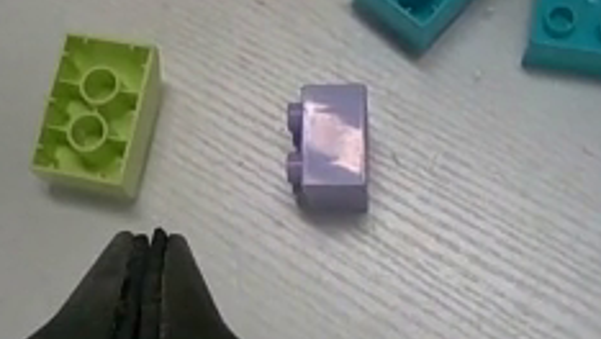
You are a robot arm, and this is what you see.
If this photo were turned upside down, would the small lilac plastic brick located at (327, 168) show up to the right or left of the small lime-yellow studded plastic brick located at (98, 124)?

Left

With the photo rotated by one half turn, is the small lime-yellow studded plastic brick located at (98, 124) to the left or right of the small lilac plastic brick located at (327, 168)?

Right

